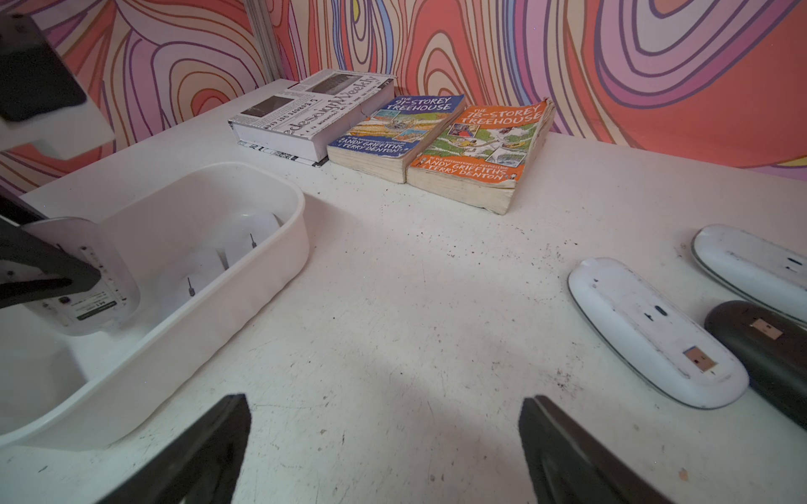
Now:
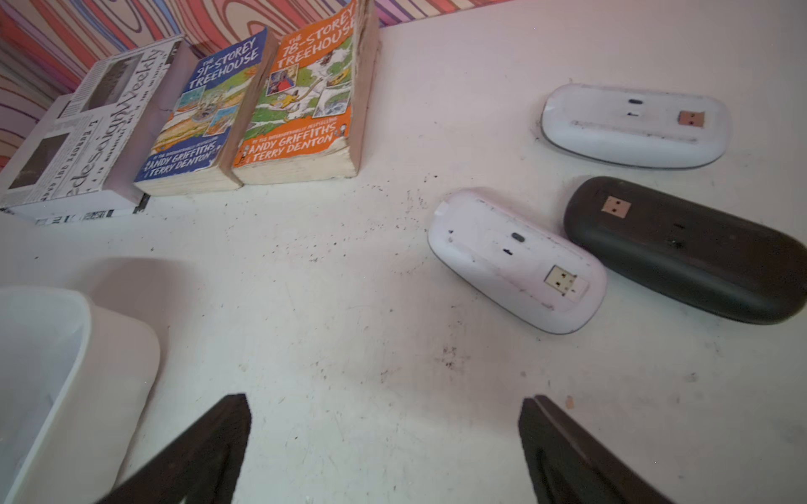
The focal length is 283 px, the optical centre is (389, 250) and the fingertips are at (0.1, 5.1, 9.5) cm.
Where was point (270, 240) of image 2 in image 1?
[416, 227]
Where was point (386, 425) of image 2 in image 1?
[488, 403]
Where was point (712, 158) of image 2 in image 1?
out of view
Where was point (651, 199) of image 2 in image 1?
[803, 337]
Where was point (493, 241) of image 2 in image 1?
[636, 303]
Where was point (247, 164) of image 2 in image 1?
[423, 169]
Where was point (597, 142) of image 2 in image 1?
[748, 278]
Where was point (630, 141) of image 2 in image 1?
[783, 288]
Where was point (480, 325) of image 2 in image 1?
[598, 369]
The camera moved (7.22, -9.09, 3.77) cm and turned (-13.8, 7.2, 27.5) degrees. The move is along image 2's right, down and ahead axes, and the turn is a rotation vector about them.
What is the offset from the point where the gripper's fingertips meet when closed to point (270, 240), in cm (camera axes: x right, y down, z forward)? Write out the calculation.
In image 1: (416, 227)
Lens distortion: small
Without the rotation = (416, 227) rotated by (13.8, -7.2, -27.5) degrees = (351, 156)
Disparity in y = 156 - 240 = -84 px
Pixels from centre = 156 - 250 = -94 px
Depth = (focal length × move down - pixels from centre × move ahead) / disparity = (283 × (-9.09) - (-94) × 3.77) / (-84) = (-2572.47 - (-354.38)) / (-84) = -2218.09 / (-84) = 26.4 cm
Right of the camera = (x - centre x) × depth / focal length = (270 - 389) × 26.4 / 283 = -11.1 cm
Down from the camera = (y - centre y) × depth / focal length = (240 - 250) × 26.4 / 283 = -0.9 cm
Offset = (right, down, depth) - fingertips = (-11.1, -0.9, 26.4) - (0.1, 5.1, 9.5) = (-11.2, -6.0, 16.9) cm
Between the fingers? no
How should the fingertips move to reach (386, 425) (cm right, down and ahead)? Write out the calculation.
In image 1: (488, 403)
Lens distortion: small
Without the rotation = (488, 403) rotated by (13.8, -7.2, -27.5) degrees = (482, 275)
Disparity in y = 275 - 425 = -150 px
Pixels from centre = 275 - 250 = 25 px
Depth = (focal length × move down - pixels from centre × move ahead) / disparity = (283 × (-9.09) - 25 × 3.77) / (-150) = (-2572.47 - 94.25) / (-150) = -2666.72 / (-150) = 17.8 cm
Right of the camera ≈ -0.2 cm
Down from the camera ≈ 10.3 cm
Offset = (right, down, depth) - fingertips = (-0.2, 10.3, 17.8) - (0.1, 5.1, 9.5) = (-0.3, 5.2, 8.3) cm
Between the fingers? no
